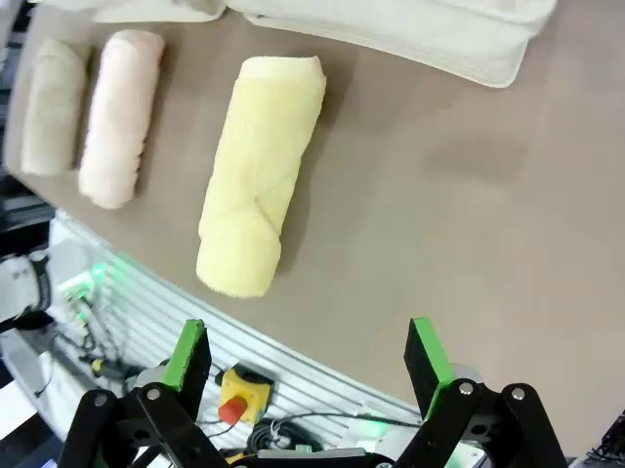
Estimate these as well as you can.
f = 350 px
is the yellow towel thinner than 10 cm across
Yes.
